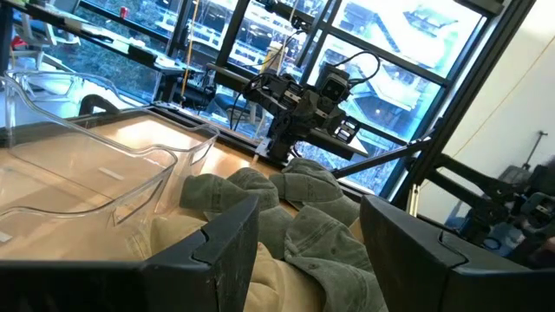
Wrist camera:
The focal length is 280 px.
- Are my fingertips within 4 inches of the tan cap @ (259, 277)? Return JSON.
- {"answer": false}
